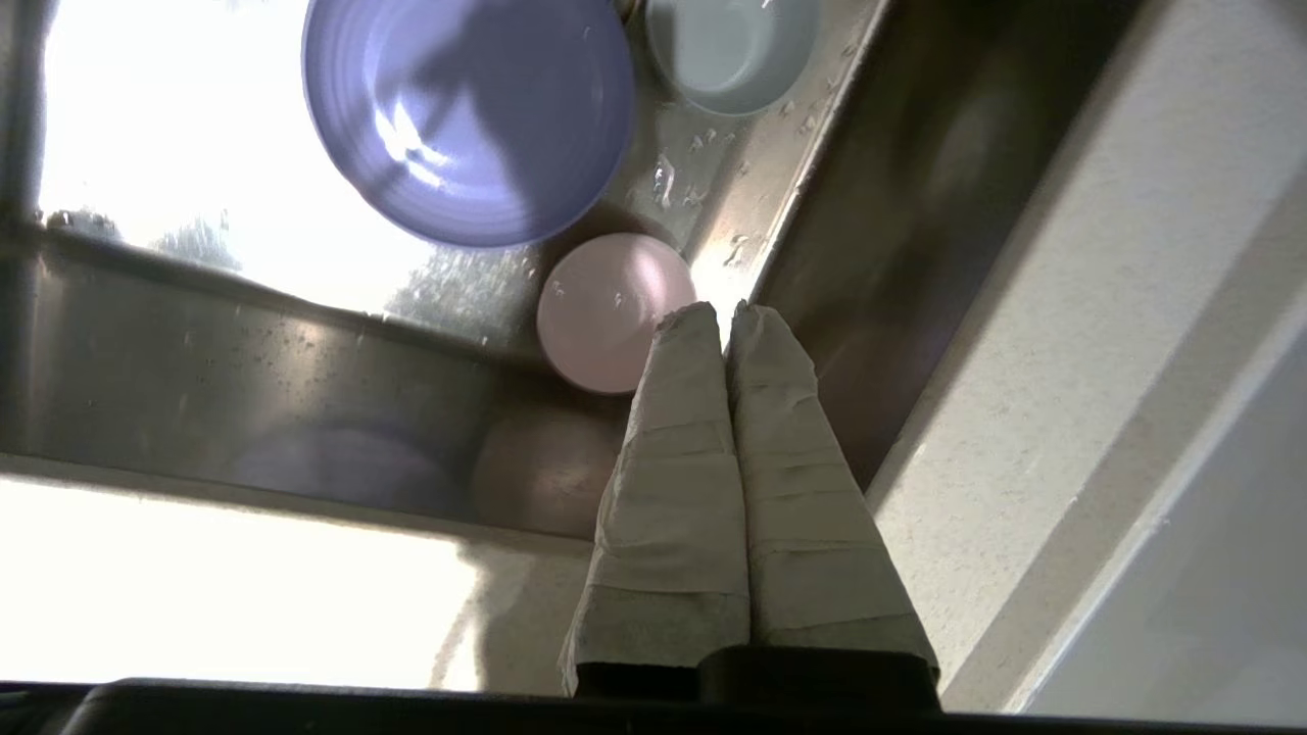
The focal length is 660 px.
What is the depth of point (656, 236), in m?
0.50
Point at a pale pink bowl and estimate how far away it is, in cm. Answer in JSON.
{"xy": [619, 284], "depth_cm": 48.9}
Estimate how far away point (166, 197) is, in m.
0.40
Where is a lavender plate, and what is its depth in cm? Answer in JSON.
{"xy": [470, 93], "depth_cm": 42.0}
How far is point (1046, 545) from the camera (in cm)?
41.3
